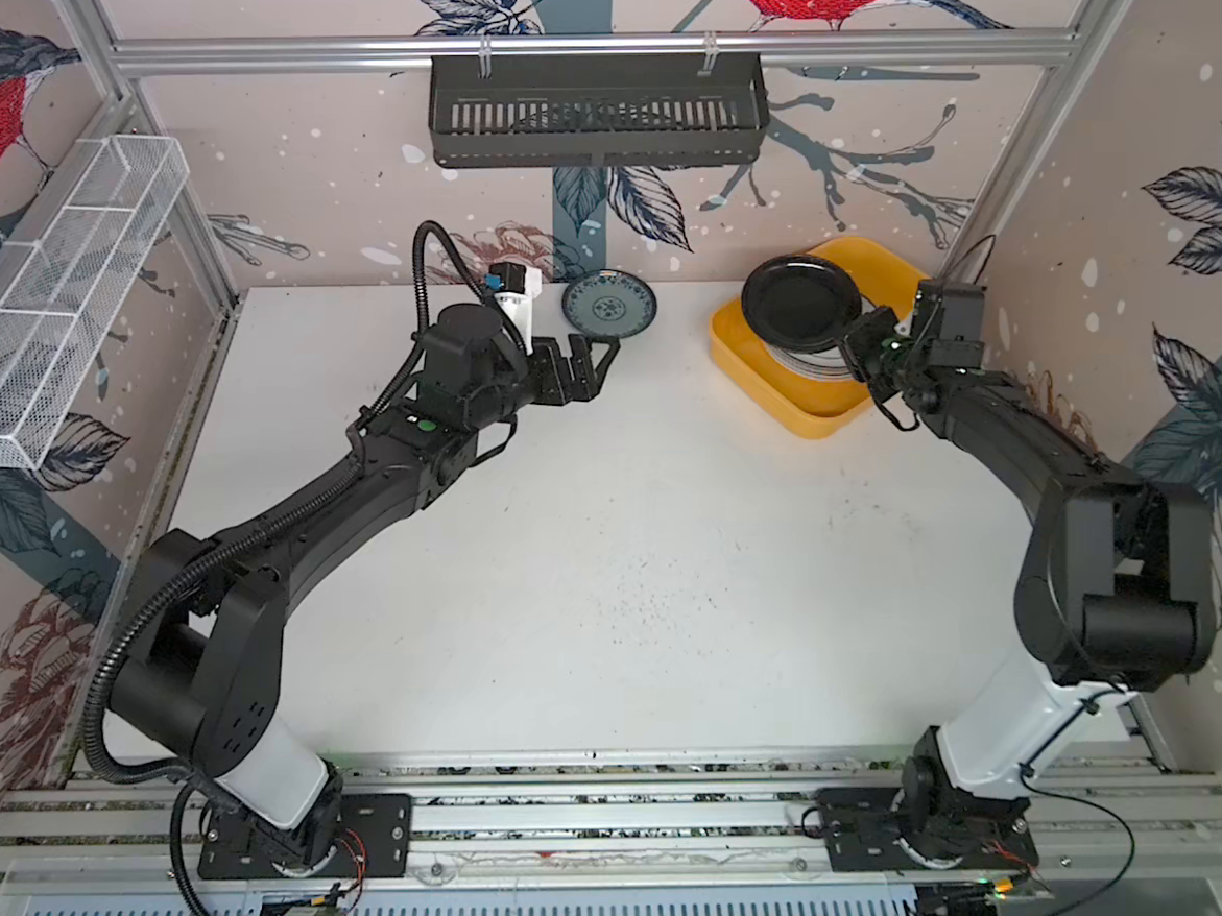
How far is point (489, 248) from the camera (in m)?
1.221
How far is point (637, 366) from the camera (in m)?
1.131
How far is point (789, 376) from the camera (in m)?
1.097
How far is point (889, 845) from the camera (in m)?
0.733
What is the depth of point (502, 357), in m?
0.654
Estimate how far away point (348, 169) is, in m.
1.096
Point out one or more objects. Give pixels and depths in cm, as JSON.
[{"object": "black hanging wire basket", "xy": [512, 116], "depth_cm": 107.6}]
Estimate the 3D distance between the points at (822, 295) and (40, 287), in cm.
91.3
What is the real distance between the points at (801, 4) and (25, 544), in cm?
108.6
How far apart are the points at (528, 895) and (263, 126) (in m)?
0.965
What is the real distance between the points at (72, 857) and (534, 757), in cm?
46.1
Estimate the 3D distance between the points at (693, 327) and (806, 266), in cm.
21.8
